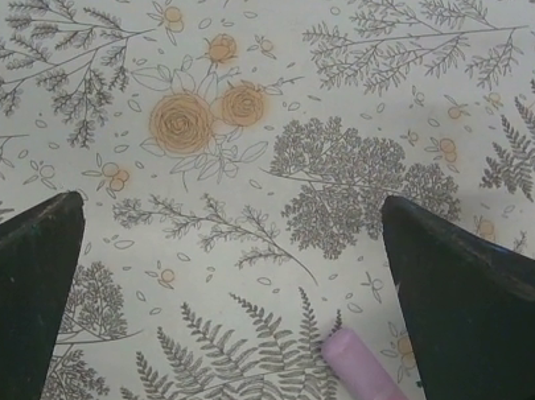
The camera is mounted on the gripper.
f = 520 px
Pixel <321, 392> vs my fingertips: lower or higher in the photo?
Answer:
lower
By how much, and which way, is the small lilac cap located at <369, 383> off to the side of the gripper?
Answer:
7.8 cm to the right
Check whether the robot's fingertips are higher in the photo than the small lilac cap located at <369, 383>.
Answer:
yes
